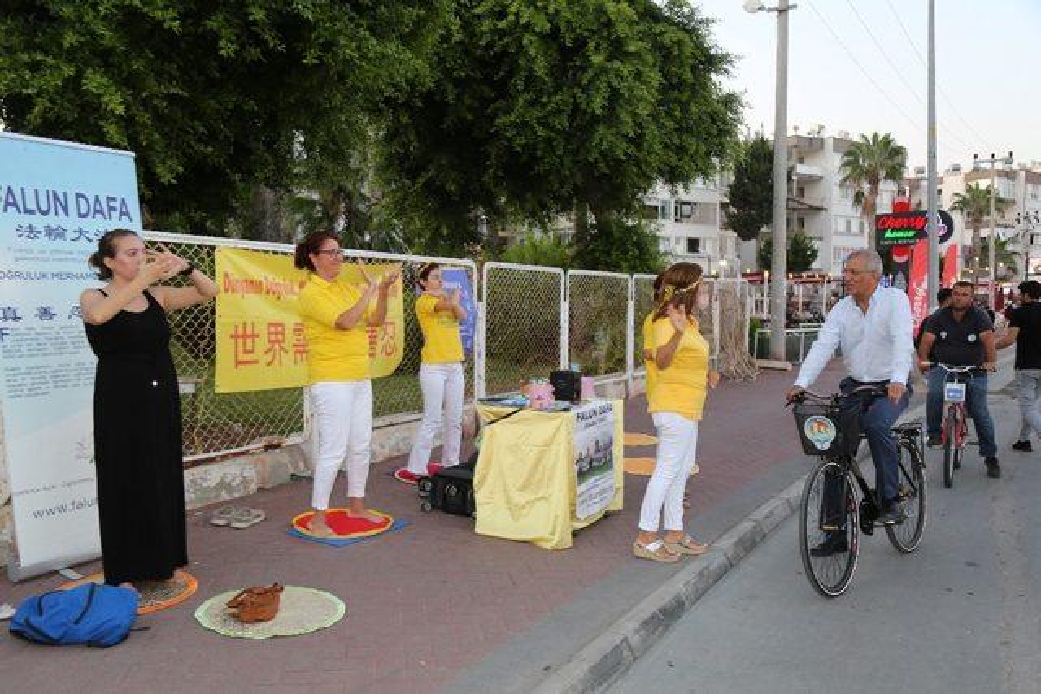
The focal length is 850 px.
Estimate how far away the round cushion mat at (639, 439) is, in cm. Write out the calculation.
Edges: (623, 439), (655, 440)
Actual size ≈ 35.8 cm
Size in the image = √((655 − 623)² + (440 − 439)²) = 32 px
Distance = focal length × actual size ÷ size in the image = 850 × 35.8 ÷ 32 = 950.9 cm
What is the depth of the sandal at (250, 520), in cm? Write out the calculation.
Edges: (229, 524), (265, 514)
Actual size ≈ 25.7 cm
Size in the image = √((265 − 229)² + (524 − 514)²) = 37 px
Distance = focal length × actual size ÷ size in the image = 850 × 25.7 ÷ 37 = 590.4 cm
